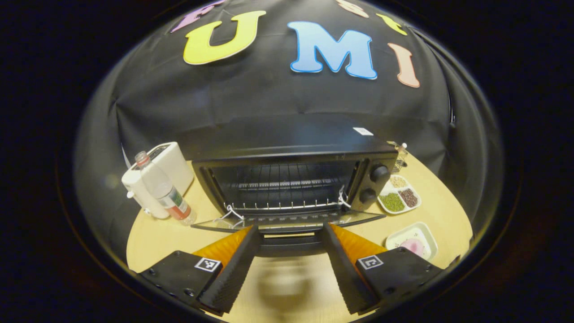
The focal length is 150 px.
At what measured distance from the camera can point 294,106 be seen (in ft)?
1.510

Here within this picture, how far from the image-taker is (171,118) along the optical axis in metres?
0.413

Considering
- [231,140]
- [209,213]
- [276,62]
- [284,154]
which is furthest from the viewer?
[276,62]

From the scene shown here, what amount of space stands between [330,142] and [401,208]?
289 mm

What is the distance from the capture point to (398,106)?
0.441 metres

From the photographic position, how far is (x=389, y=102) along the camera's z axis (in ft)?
1.426

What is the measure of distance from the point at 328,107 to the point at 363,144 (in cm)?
32.4

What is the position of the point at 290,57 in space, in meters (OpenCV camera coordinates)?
(0.011, -0.397, 0.348)

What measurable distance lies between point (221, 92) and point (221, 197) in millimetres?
396

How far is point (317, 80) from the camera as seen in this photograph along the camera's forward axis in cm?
40.1

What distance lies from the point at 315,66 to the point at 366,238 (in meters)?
0.572

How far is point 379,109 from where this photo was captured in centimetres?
45.8

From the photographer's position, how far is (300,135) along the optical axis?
23.9 centimetres

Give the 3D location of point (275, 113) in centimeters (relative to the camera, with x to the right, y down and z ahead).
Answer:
(-4.1, -20.0, 46.9)

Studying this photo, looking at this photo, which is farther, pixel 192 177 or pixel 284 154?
pixel 192 177

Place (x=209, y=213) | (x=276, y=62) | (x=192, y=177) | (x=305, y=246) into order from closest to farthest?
(x=305, y=246), (x=209, y=213), (x=276, y=62), (x=192, y=177)

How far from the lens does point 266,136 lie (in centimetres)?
24.4

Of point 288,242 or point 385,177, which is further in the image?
point 385,177

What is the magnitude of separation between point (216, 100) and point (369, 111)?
1.885ft

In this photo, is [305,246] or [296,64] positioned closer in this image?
[305,246]

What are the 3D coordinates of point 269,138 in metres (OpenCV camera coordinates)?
(-0.029, -0.048, 0.235)

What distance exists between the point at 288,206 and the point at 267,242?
164 mm

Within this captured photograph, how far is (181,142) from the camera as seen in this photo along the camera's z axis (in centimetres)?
48.8
